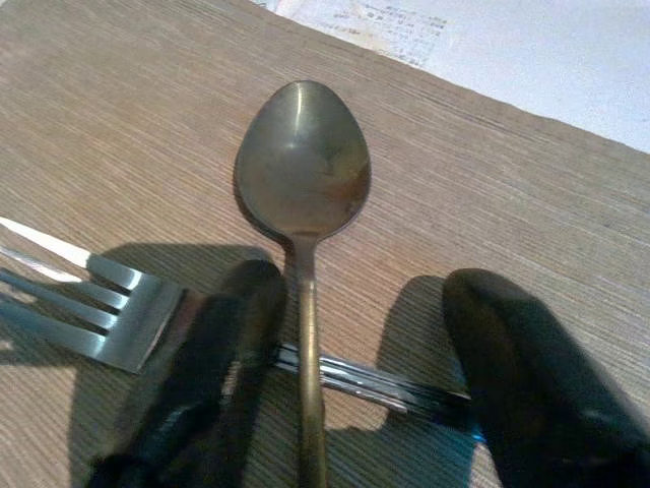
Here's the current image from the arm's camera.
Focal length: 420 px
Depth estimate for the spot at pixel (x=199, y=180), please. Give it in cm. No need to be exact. 14 cm
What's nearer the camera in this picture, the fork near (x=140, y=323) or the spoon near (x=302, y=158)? the fork
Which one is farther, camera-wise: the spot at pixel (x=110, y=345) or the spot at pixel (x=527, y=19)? the spot at pixel (x=527, y=19)
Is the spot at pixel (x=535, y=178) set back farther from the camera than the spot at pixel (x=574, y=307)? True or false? true
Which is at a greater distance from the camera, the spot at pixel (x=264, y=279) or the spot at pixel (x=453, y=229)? the spot at pixel (x=453, y=229)
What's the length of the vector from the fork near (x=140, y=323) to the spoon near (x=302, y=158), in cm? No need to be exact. 7 cm
